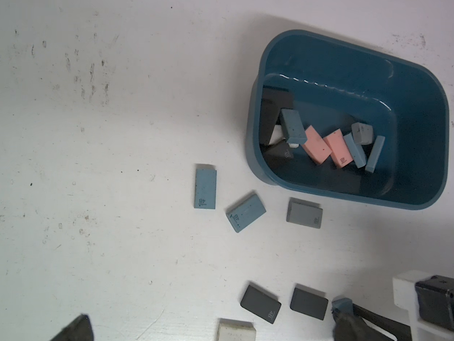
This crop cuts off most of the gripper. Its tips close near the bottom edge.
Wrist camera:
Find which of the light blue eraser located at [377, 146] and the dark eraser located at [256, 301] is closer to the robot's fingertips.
dark eraser
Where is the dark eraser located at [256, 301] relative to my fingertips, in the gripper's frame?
right 0.049 m; down 0.157 m; forward 0.142 m
